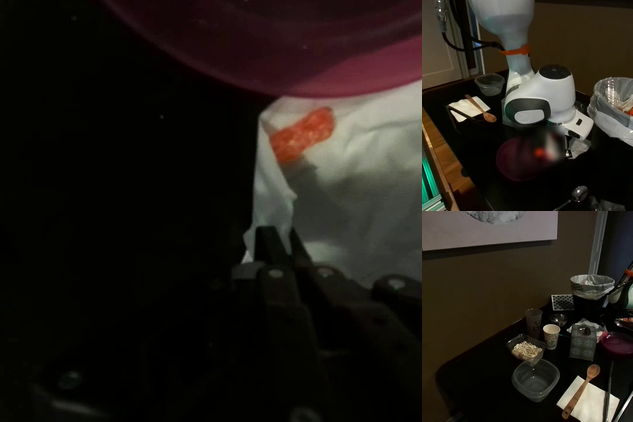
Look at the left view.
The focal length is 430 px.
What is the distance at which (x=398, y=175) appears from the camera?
183 mm

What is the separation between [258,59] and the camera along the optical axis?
143 mm

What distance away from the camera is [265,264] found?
0.469ft

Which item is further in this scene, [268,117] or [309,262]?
[268,117]

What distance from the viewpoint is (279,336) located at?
93 mm

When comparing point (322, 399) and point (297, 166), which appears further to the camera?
point (297, 166)

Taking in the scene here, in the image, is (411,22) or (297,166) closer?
(411,22)

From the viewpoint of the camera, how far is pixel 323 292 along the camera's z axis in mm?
119

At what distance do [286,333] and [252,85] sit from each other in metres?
0.08

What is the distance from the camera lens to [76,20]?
136 mm

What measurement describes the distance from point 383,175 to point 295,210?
0.04 meters

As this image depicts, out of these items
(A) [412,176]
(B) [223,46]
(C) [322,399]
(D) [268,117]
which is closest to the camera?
(C) [322,399]

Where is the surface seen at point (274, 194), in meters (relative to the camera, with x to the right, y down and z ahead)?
(0.024, -0.006, 0.167)

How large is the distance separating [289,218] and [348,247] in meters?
0.05

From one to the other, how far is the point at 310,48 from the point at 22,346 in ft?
0.65

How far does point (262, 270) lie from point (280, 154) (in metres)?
0.06

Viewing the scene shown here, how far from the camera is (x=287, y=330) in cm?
9.5

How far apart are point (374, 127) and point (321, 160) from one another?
0.02 m

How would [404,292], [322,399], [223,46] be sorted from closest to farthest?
[322,399] → [404,292] → [223,46]

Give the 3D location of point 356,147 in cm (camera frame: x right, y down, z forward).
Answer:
(5.8, -2.5, 17.4)

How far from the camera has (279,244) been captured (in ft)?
0.50

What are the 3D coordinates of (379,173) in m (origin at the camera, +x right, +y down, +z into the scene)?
(0.070, -0.015, 0.181)

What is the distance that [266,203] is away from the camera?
171 millimetres
